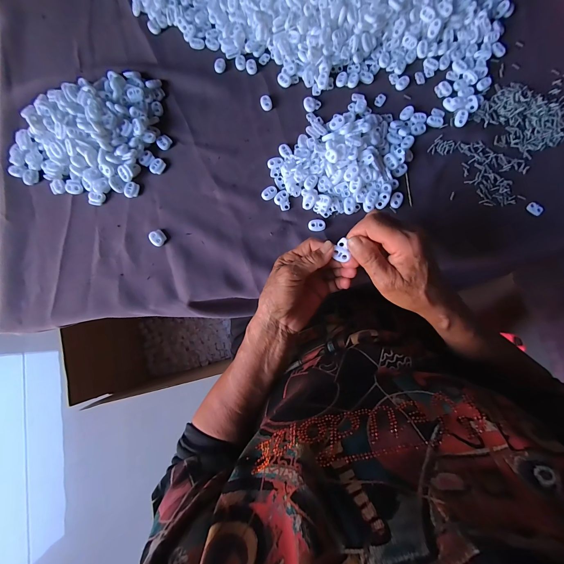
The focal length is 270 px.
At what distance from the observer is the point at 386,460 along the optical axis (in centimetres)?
19.2

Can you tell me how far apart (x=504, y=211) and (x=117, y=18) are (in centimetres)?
63.9

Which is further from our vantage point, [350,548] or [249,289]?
[249,289]

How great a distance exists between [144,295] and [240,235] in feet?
0.482

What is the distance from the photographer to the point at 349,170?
14.01 inches

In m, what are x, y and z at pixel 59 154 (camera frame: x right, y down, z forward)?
(-0.296, -0.170, 0.362)

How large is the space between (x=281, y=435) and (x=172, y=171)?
0.356 metres

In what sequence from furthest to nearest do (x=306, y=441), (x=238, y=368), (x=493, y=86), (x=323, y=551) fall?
(x=493, y=86) > (x=238, y=368) > (x=306, y=441) > (x=323, y=551)

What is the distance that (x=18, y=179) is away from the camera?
0.376 metres

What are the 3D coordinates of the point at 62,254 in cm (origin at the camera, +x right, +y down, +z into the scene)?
(-29.4, -3.7, 36.4)

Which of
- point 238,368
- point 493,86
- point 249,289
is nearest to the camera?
point 238,368

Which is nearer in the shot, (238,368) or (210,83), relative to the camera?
(238,368)

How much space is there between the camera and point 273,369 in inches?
11.93

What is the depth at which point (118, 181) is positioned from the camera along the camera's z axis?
1.211 ft

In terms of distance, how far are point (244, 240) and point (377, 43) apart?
349mm

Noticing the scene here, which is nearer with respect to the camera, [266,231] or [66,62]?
[266,231]

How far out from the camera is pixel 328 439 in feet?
0.685

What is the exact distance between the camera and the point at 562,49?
0.403 metres

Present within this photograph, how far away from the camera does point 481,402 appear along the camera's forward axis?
0.215 meters

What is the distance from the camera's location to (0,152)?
1.242ft

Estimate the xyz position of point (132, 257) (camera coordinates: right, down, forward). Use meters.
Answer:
(-0.200, -0.032, 0.363)

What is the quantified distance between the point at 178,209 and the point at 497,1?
1.853 ft

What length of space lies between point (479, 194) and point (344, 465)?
1.257 ft
